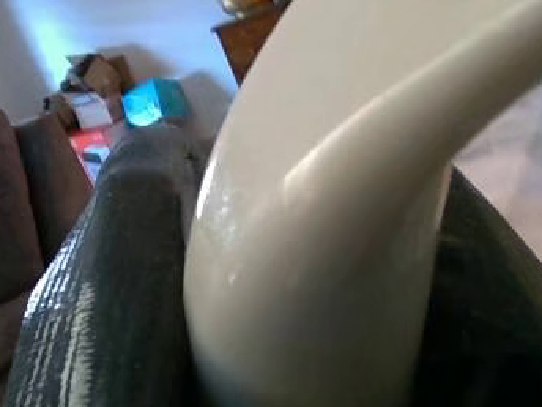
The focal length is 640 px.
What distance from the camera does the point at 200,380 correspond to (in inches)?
2.48

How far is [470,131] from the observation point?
0.226 feet

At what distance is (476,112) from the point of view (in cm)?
6.6

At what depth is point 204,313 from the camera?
61 millimetres
